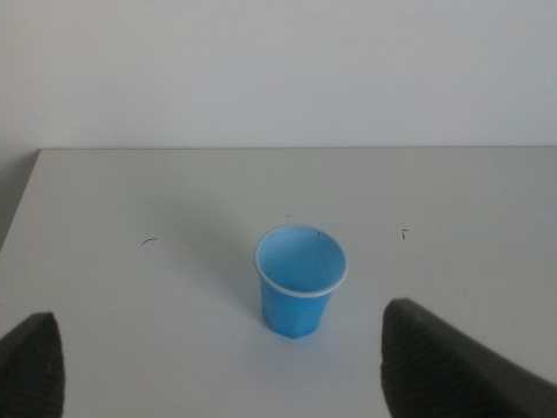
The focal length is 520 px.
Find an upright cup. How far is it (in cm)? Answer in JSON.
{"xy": [301, 280], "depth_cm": 45.9}
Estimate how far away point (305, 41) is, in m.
0.546
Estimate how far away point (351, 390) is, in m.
0.406
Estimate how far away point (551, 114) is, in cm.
59.5
